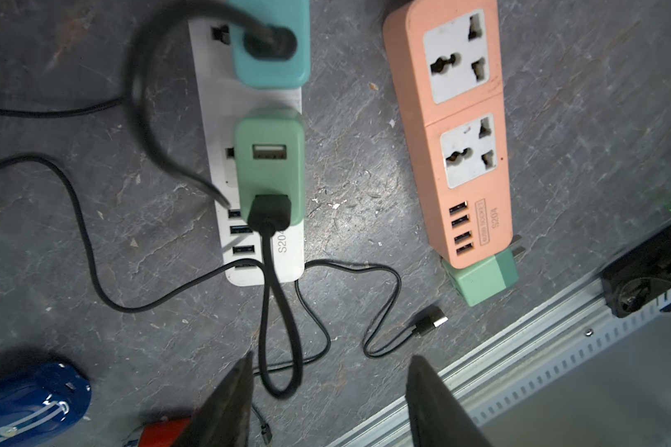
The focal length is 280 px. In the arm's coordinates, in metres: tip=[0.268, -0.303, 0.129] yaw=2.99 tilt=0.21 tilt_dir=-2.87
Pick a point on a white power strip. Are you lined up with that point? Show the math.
White power strip: at (293, 261)
Spot straight below the gripper: (303, 257)
Error right in the picture ≈ -0.006 m
Error up in the picture ≈ -0.002 m
Picture right, in the arm's axes = (cos(yaw), sin(yaw)) = (cos(2.99), sin(2.99)) = (-0.989, 0.151)
Picture up, in the arm's axes = (-sin(yaw), cos(yaw)) = (-0.151, -0.989)
Move = error right × picture right + error up × picture up = -0.006 × (-0.989, 0.151) + (-0.002) × (-0.151, -0.989) = (0.006, 0.001) m
New position = tip + move = (0.268, -0.303) + (0.006, 0.001) = (0.274, -0.302) m
Distance to move = √(0.006² + 0.001²) = 0.006 m
Lined up (within 0.02 m)? 0.006 < 0.02, so yes
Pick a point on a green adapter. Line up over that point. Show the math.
Green adapter: at (270, 170)
Spot straight below the gripper: (303, 257)
Error right in the picture ≈ -0.015 m
Error up in the picture ≈ 0.059 m
Picture right, in the arm's axes = (cos(yaw), sin(yaw)) = (cos(2.99), sin(2.99)) = (-0.989, 0.151)
Picture up, in the arm's axes = (-sin(yaw), cos(yaw)) = (-0.151, -0.989)
Move = error right × picture right + error up × picture up = -0.015 × (-0.989, 0.151) + 0.059 × (-0.151, -0.989) = (0.006, -0.061) m
New position = tip + move = (0.268, -0.303) + (0.006, -0.061) = (0.274, -0.364) m
Distance to move = √(0.006² + (-0.061)²) = 0.061 m
Lined up before the move (within 0.02 m)? 0.061 ≥ 0.02, so no
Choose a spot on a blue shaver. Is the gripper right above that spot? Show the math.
Blue shaver: at (20, 407)
Spot straight below the gripper: (303, 257)
Error right in the picture ≈ -0.187 m
Error up in the picture ≈ -0.089 m
Picture right, in the arm's axes = (cos(yaw), sin(yaw)) = (cos(2.99), sin(2.99)) = (-0.989, 0.151)
Picture up, in the arm's axes = (-sin(yaw), cos(yaw)) = (-0.151, -0.989)
Move = error right × picture right + error up × picture up = -0.187 × (-0.989, 0.151) + (-0.089) × (-0.151, -0.989) = (0.198, 0.060) m
New position = tip + move = (0.268, -0.303) + (0.198, 0.060) = (0.466, -0.243) m
Distance to move = √(0.198² + 0.060²) = 0.207 m
Lined up (within 0.02 m)? 0.207 ≥ 0.02, so no
